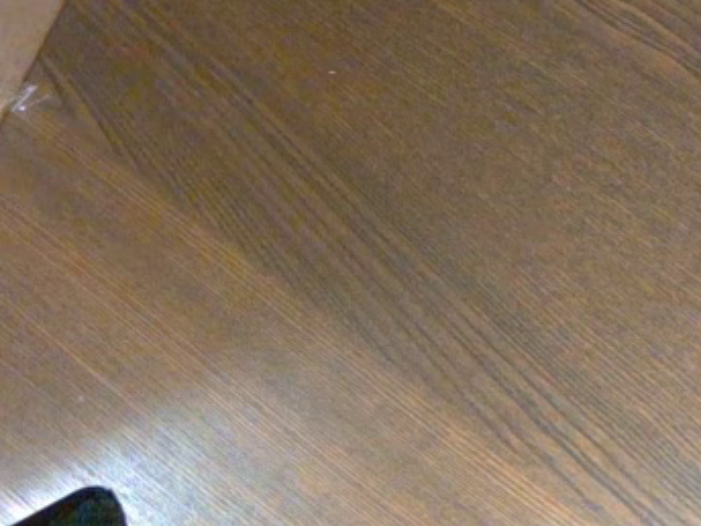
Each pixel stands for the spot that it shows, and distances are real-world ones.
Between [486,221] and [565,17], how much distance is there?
0.300ft

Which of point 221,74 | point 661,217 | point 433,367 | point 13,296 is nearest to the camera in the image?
point 661,217

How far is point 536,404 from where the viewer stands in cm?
28.1

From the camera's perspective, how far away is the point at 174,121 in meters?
0.331

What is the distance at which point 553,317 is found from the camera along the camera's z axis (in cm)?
27.7

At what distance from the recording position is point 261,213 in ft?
1.044

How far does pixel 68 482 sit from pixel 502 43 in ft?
0.999

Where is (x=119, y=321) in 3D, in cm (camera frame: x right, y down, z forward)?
(-11.1, 2.9, 34.6)

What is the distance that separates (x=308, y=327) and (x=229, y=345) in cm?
4.2

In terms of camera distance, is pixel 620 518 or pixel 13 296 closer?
pixel 620 518

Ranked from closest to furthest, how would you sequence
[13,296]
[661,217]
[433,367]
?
[661,217]
[433,367]
[13,296]

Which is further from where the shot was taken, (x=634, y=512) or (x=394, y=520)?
(x=394, y=520)

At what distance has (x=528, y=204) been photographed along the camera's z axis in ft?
0.912

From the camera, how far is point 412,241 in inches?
11.63

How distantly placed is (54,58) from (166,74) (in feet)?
0.199

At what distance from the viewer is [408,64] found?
0.292 metres

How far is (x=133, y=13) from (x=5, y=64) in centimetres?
7.4

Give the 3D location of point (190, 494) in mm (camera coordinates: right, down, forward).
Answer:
(-77, 114, 339)

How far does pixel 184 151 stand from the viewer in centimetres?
33.0

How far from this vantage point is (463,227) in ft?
0.944

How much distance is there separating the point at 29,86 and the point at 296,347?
7.30 inches

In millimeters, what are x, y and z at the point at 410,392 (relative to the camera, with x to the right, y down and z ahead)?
(28, 59, 299)

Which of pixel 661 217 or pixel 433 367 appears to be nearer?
pixel 661 217
